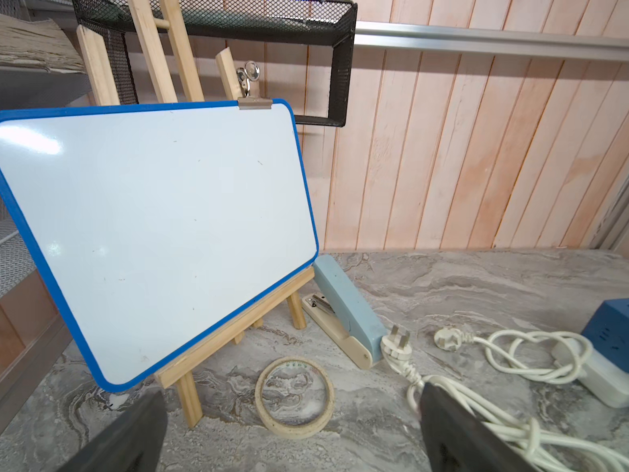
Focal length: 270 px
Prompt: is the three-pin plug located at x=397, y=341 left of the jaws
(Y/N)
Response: N.

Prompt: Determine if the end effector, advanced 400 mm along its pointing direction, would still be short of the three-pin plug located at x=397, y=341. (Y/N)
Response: N.

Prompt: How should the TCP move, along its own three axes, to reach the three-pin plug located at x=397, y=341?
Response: Right by 127 mm, down by 154 mm and forward by 179 mm.

